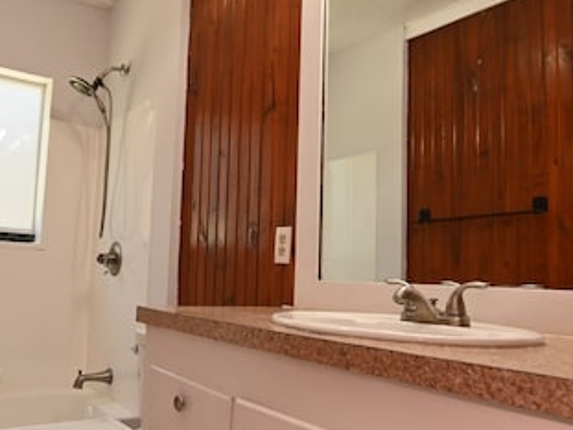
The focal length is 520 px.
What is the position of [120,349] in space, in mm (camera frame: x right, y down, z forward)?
(-810, 653, 2388)

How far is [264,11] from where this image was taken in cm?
188

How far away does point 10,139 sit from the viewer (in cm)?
266

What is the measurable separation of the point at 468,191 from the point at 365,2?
662 millimetres

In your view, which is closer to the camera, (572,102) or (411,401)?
(411,401)

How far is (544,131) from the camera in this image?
4.01 ft

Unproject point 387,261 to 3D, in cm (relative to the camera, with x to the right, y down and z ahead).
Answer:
(25, 12, 144)

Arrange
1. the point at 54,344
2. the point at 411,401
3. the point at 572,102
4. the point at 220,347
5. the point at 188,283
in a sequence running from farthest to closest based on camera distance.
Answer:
1. the point at 54,344
2. the point at 188,283
3. the point at 572,102
4. the point at 220,347
5. the point at 411,401

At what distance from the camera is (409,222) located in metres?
1.44

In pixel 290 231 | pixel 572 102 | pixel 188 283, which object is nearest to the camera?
pixel 572 102

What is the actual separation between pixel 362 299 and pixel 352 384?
2.31 ft

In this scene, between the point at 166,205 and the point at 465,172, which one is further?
the point at 166,205

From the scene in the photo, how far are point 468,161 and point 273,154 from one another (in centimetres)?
63

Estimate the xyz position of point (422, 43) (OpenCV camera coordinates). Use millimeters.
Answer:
(343, -450, 1481)

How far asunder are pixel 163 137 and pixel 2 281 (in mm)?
1158

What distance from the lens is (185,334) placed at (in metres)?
1.10

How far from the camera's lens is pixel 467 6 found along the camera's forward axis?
4.65ft

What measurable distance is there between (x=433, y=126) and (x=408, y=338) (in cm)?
79

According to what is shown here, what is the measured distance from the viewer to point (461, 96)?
1.40 meters

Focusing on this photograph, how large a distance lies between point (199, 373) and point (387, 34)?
3.56 ft

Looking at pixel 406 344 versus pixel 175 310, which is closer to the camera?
pixel 406 344

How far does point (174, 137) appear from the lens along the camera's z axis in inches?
87.1

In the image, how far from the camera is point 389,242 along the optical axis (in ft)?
4.78
